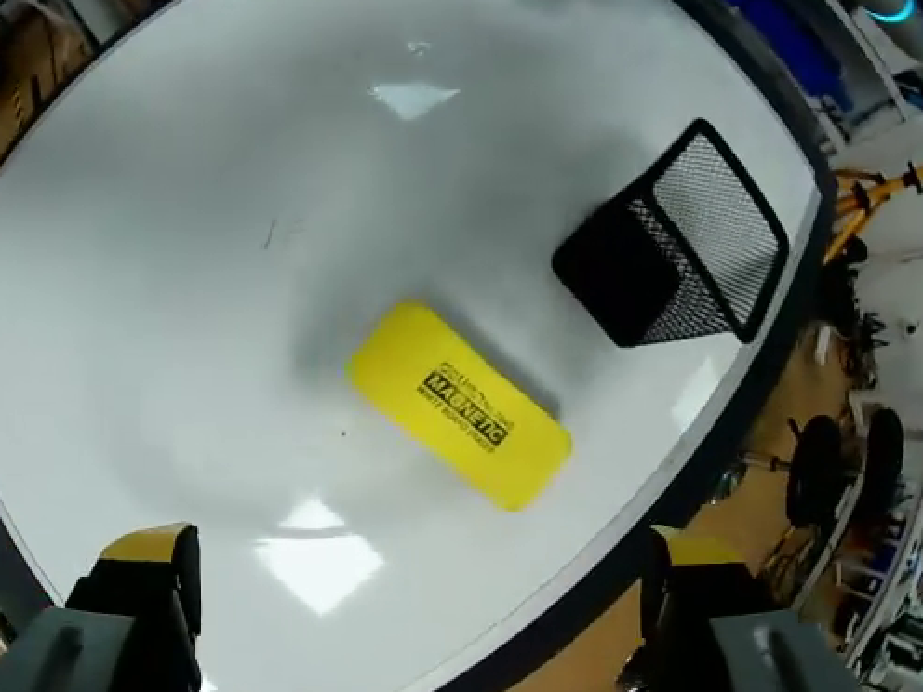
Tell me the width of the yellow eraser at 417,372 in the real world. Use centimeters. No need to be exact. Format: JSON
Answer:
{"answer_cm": 5}
